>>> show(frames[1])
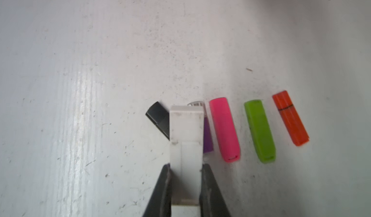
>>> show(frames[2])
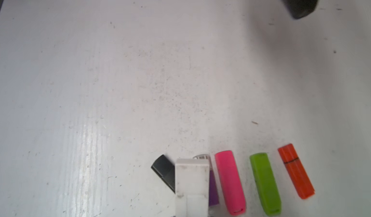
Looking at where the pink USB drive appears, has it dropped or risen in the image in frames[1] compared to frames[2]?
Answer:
risen
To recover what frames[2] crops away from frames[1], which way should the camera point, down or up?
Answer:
down
